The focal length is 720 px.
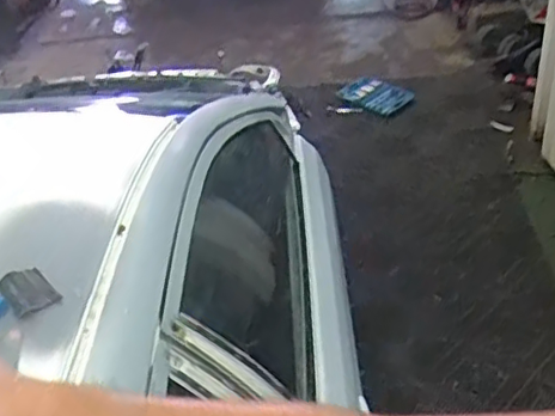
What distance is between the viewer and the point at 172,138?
1.259 meters

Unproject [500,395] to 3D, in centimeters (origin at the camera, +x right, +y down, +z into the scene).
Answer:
(62.9, 52.8, 200.4)

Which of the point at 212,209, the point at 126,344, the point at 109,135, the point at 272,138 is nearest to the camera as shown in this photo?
the point at 126,344

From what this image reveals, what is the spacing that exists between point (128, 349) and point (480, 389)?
1435mm

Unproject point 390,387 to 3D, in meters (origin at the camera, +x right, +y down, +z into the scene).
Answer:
(0.350, 0.558, 2.216)

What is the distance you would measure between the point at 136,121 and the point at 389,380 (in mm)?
1299

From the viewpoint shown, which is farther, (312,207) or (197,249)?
(197,249)

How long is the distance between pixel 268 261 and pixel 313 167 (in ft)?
1.270

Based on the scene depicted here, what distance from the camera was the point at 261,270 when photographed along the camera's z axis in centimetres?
222.3

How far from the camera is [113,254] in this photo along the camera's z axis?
38.19 inches

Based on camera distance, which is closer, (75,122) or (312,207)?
(75,122)

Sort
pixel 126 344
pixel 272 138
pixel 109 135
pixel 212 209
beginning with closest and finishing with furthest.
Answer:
pixel 126 344
pixel 109 135
pixel 272 138
pixel 212 209

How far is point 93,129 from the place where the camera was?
1.287 meters

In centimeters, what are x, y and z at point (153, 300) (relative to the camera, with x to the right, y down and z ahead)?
(-15.9, 11.9, 93.6)

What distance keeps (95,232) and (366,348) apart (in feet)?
4.687

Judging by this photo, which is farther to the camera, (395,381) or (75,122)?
(395,381)

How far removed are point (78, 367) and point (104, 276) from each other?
0.543 feet

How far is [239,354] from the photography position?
100.6 cm

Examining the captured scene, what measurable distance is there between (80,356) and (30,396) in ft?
1.131

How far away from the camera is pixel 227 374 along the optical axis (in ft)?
3.139

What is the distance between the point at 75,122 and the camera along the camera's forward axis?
128.8cm

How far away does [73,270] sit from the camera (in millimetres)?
946

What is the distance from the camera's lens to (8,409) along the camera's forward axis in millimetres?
489
